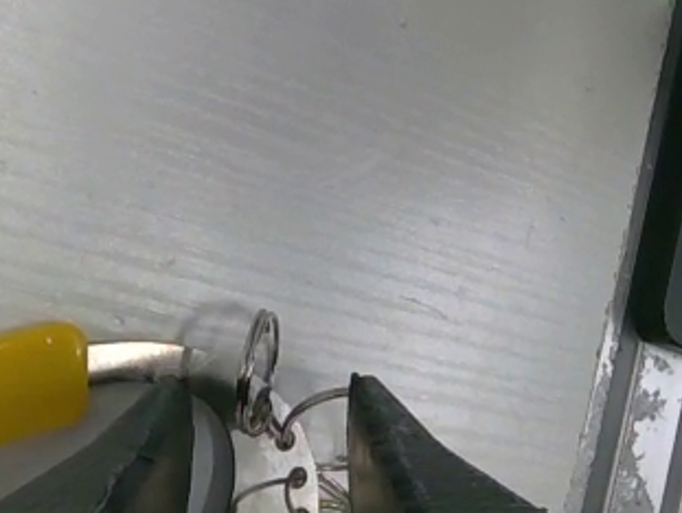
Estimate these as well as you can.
**Estimate how far from the lens the point at (x=393, y=509) is. Reply in plain English.**
It's roughly 8.9cm from the lens.

**At what distance from the camera does the point at (x=347, y=156) appear? Reply in plain English.**
Maybe 17.3cm.

**How far back from the lens is the point at (x=415, y=327)? Reply in plain English.**
18.3cm from the camera.

**between the point at (x=198, y=494) and the point at (x=53, y=487) which is further from camera
Reply in plain English.**
The point at (x=198, y=494) is deeper.

**Depth estimate for the point at (x=314, y=255), please. Reply in plain English.**
16.9cm or so.

**Can you estimate how far the point at (x=415, y=327) is from the point at (x=393, y=509)? Reply in plain English.**
Best guess: 9.5cm.

**Is the point at (x=367, y=180) more than 40cm from where the picture was taken?**
no

